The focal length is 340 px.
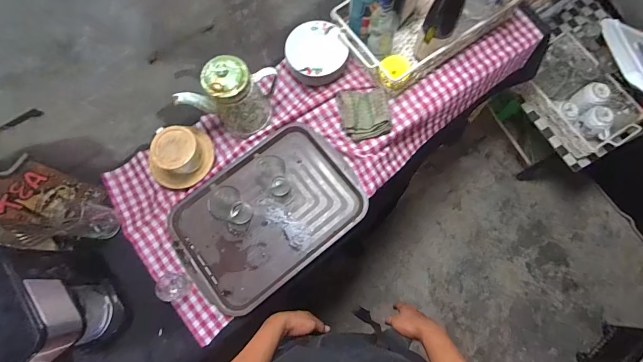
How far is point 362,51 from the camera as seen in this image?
809 mm

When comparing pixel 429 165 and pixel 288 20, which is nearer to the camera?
pixel 288 20

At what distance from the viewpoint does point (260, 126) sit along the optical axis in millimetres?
853

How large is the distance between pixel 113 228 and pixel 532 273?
5.254 ft

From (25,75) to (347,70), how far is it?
639 millimetres

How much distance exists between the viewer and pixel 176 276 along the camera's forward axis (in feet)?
2.520

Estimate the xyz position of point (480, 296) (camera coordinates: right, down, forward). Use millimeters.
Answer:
(688, 496, 1454)

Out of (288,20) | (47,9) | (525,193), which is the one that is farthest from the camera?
(525,193)

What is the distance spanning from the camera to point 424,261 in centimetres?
148.0

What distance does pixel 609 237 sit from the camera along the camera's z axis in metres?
1.491

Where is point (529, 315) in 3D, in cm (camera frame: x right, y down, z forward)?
(89.7, 57.6, 144.3)

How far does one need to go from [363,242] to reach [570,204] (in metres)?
0.974

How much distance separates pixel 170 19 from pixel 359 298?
3.939ft

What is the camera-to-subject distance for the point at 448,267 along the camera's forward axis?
4.848 feet

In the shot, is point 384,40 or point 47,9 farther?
point 384,40

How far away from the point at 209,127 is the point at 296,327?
1.745 ft

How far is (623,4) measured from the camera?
1.262m

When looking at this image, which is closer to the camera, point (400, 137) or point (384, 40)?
point (384, 40)

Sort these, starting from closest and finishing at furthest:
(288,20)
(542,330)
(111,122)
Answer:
1. (111,122)
2. (288,20)
3. (542,330)

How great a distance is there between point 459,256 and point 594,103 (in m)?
0.770

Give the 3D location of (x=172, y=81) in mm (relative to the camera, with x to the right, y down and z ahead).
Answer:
(-327, -218, 744)

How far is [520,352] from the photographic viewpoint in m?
1.398

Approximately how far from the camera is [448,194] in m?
1.568
